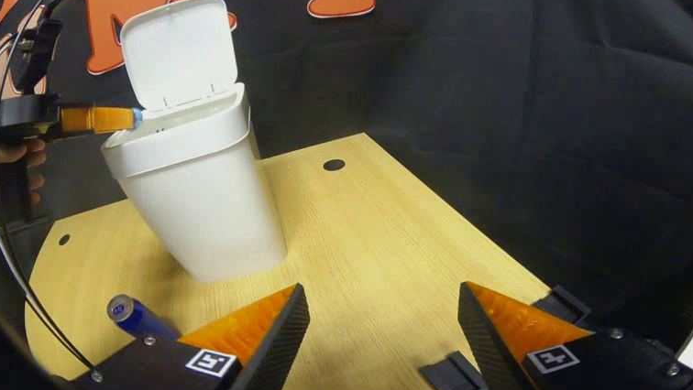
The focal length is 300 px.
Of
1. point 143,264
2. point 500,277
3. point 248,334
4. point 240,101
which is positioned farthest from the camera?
point 143,264

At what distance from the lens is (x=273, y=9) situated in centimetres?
46.7

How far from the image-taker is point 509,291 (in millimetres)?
335

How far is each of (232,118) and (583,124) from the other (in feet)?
2.17

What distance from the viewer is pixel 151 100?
392 mm

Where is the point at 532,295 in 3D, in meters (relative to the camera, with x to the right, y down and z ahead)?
(0.242, 0.163, 0.318)

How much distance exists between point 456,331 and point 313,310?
0.19 meters

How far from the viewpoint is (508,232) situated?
2.625 ft

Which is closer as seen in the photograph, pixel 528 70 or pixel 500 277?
pixel 500 277

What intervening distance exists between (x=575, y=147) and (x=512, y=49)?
11.49 inches

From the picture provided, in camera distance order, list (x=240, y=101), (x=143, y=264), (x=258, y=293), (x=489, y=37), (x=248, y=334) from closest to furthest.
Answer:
(x=248, y=334) < (x=240, y=101) < (x=258, y=293) < (x=143, y=264) < (x=489, y=37)

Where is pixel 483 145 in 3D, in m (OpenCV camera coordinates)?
(0.356, -0.143, 0.695)

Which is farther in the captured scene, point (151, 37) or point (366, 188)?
point (366, 188)

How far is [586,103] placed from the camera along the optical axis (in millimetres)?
434

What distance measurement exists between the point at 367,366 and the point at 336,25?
690mm

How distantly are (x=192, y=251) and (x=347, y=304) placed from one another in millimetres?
234

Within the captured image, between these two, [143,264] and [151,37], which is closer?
[151,37]

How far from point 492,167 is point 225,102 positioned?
666mm

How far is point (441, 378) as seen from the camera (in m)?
0.25

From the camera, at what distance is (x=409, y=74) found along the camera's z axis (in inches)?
26.90

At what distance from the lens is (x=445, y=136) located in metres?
0.75

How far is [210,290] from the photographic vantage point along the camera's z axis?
0.41 meters

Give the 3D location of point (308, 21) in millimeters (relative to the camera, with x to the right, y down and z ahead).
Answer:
(-91, -406, 511)
